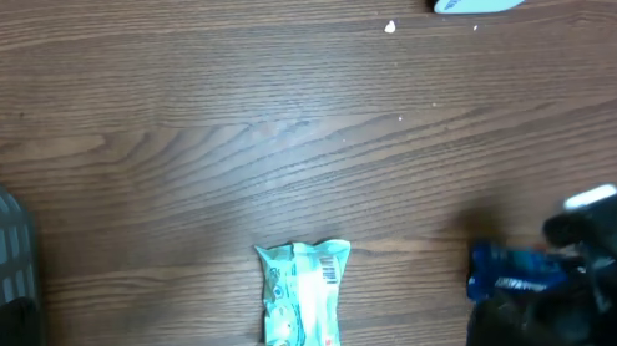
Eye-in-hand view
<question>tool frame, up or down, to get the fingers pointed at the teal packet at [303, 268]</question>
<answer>down</answer>
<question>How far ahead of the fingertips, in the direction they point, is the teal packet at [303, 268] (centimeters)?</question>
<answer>21.2 cm</answer>
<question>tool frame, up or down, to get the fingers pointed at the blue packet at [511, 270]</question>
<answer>down</answer>
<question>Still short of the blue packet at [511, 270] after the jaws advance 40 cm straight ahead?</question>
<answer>no</answer>
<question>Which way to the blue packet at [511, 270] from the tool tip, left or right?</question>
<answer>right</answer>
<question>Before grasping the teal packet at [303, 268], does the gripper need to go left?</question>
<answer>no</answer>
